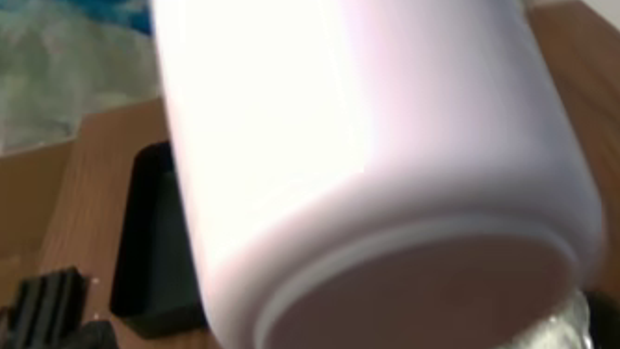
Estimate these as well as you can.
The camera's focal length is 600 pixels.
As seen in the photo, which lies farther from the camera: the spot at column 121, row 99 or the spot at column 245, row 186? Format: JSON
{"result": "spot at column 121, row 99"}
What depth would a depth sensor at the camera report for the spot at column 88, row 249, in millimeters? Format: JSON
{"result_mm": 705}
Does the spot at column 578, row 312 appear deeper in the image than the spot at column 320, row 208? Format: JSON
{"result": true}
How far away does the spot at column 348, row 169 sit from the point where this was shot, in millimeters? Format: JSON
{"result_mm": 76}
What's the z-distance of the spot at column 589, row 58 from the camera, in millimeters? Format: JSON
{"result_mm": 798}
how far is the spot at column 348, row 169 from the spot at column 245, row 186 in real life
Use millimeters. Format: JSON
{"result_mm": 16}
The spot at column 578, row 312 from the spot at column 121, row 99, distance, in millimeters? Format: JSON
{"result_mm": 735}
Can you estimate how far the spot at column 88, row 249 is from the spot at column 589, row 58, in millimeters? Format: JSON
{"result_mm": 687}
